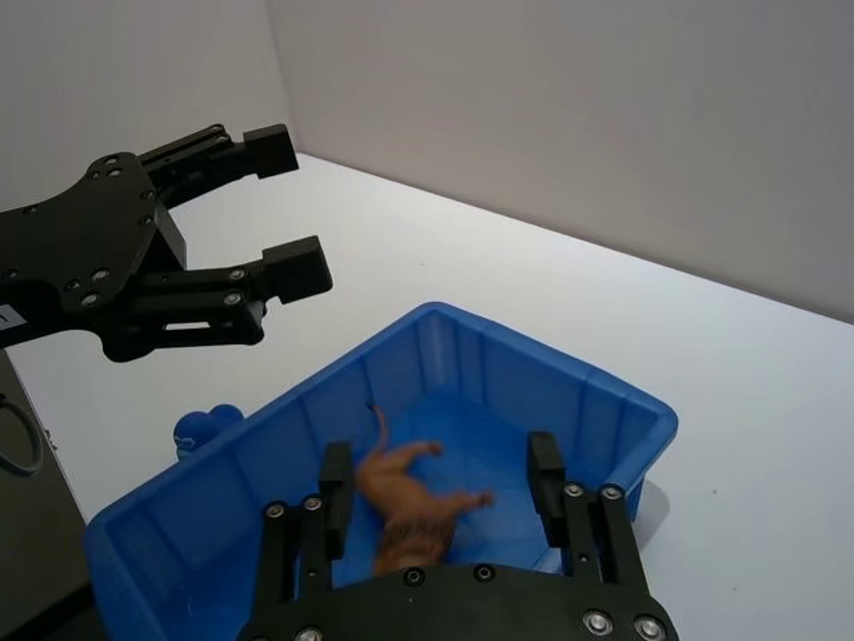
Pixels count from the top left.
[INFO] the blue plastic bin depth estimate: 0.276m
